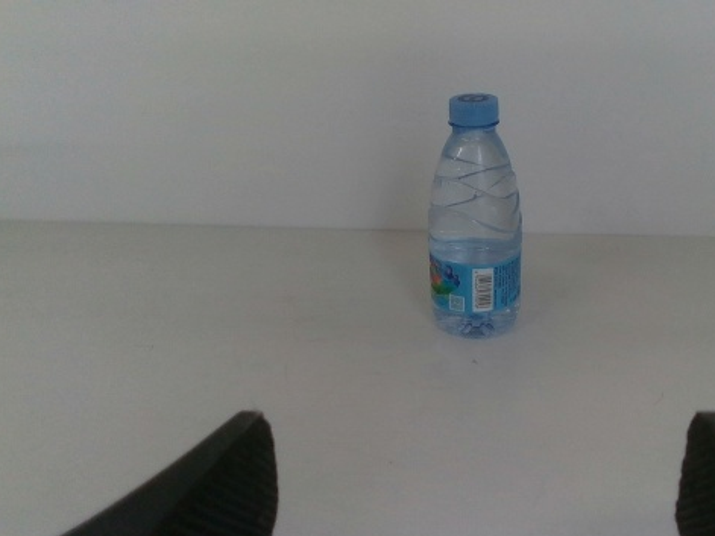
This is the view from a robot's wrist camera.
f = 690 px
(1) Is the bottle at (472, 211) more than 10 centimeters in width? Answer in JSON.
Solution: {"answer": false}
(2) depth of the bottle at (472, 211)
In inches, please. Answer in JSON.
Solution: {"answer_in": 17.8}
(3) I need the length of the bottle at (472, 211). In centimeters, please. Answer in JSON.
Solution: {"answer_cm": 16.8}
